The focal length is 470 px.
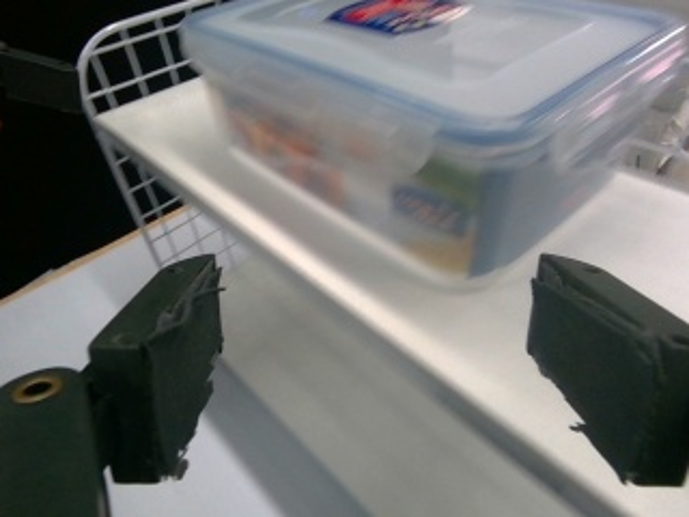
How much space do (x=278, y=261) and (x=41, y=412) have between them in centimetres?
13.8

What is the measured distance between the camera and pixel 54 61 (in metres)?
0.242

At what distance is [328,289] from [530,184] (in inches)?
3.12

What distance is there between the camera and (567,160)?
0.157 metres

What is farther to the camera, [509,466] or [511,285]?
[509,466]

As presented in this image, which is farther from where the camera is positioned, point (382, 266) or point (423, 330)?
point (382, 266)

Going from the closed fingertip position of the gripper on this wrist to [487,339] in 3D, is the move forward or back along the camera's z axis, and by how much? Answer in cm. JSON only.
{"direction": "forward", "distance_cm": 4.1}

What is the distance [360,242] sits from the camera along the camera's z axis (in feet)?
0.637

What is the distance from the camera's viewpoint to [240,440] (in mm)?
349

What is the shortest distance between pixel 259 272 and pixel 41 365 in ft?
0.704

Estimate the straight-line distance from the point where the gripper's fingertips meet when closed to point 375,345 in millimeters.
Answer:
59

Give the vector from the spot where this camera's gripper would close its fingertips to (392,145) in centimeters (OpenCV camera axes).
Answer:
(0.9, -4.5, 4.0)

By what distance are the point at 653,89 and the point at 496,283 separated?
93mm

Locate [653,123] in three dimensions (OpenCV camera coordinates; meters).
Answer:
(0.883, -0.385, 1.347)

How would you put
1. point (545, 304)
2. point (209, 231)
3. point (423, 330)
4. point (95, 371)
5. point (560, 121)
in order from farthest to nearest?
point (209, 231), point (423, 330), point (560, 121), point (545, 304), point (95, 371)

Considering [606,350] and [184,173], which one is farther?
[184,173]

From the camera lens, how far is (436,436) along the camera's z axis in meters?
0.322

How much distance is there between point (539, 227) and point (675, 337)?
0.113 metres

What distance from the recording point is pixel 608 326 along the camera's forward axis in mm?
77

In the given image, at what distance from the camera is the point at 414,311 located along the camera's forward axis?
0.543 ft

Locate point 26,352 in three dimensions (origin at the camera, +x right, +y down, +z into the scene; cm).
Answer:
(-30.0, 8.9, 43.2)

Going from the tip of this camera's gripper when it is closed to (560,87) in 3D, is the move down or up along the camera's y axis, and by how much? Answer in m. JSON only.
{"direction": "up", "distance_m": 0.061}

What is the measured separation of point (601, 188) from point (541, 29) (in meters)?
0.076

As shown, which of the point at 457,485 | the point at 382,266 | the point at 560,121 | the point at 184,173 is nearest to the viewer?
the point at 560,121

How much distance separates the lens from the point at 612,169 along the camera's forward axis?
8.06 inches

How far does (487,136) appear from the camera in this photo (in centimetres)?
12.9

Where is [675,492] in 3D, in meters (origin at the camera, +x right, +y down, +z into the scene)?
(0.065, 0.046, 0.093)
